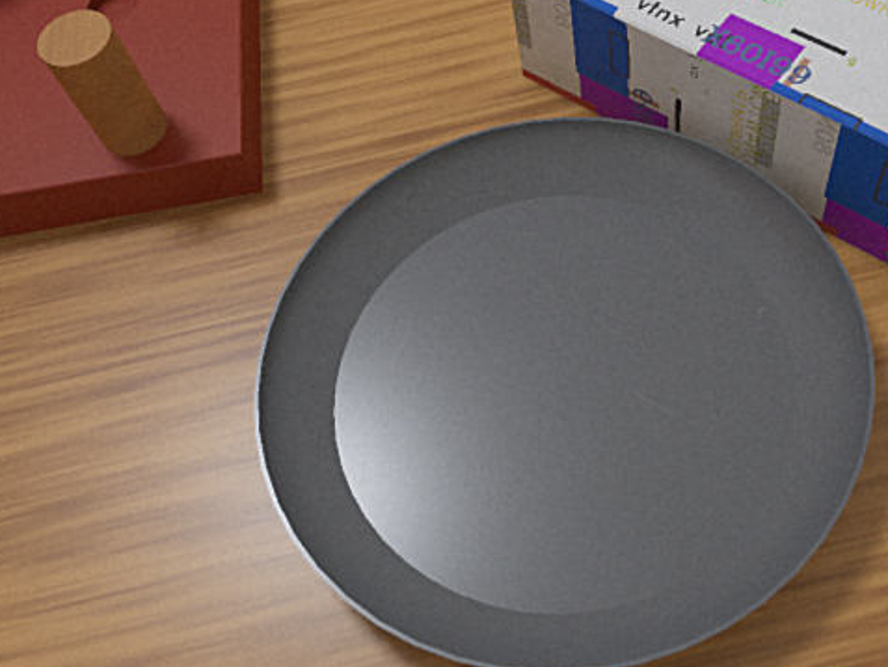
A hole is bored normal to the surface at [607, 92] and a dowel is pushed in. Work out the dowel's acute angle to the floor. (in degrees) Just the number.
0
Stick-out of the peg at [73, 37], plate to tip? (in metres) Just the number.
0.040
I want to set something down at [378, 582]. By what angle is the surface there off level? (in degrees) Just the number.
37
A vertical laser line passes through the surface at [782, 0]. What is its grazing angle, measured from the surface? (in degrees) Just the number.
90
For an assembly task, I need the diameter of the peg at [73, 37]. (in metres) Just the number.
0.021
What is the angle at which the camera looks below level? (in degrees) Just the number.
59
